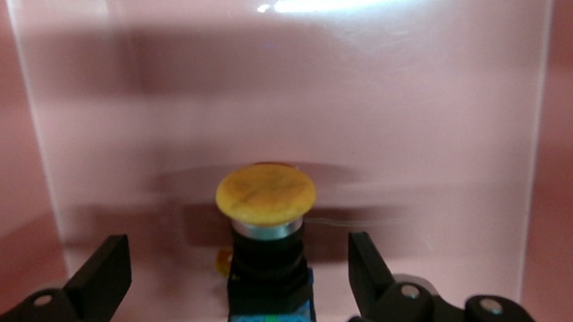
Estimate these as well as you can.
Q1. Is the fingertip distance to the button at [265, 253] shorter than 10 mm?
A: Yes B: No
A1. B: No

